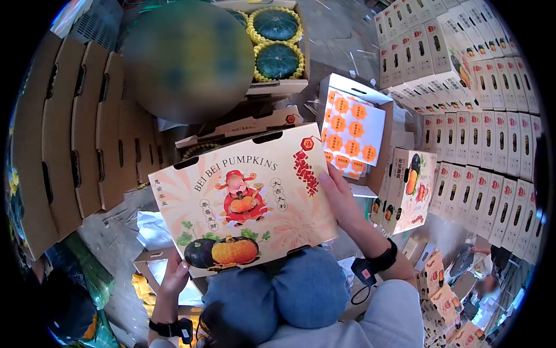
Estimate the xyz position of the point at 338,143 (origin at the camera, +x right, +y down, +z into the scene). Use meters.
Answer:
(0.204, -0.118, 0.550)

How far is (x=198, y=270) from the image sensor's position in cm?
29.2

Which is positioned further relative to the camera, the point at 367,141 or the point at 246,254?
the point at 367,141

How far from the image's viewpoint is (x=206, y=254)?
292mm

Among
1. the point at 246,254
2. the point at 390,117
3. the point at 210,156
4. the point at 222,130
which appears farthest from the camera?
the point at 390,117

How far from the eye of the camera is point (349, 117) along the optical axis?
53.8cm

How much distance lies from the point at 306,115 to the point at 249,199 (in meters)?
0.38

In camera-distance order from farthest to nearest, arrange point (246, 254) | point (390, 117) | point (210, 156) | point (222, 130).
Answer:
point (390, 117)
point (222, 130)
point (246, 254)
point (210, 156)

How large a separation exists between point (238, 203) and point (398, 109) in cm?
71.5

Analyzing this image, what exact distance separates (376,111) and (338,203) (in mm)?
441

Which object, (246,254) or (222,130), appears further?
(222,130)

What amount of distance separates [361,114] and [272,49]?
1.325ft

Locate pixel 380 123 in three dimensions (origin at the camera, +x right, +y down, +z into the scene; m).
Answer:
(0.369, -0.195, 0.527)

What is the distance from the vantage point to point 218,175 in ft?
0.90

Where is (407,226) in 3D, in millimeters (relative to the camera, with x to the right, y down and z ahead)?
(509, 182, 533)

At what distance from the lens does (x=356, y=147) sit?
0.55m

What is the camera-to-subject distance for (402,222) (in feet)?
1.70

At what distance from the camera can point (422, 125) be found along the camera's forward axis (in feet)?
1.97

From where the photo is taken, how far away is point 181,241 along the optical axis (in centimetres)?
28.1

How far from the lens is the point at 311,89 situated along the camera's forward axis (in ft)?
1.75

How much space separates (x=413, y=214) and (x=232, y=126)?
68.5 cm

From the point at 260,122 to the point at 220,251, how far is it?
11.49 inches

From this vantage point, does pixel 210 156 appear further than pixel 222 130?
No
